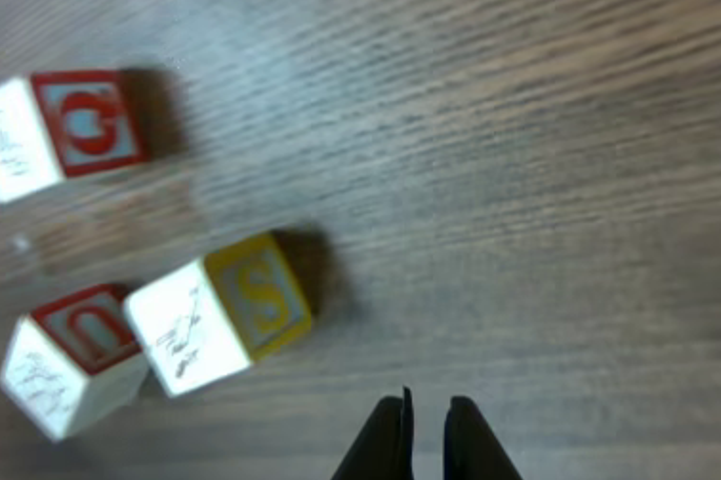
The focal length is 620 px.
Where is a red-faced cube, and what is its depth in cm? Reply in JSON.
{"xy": [75, 370], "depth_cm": 17.6}
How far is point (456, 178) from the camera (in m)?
0.150
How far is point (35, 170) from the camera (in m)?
0.163
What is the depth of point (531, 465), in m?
0.159
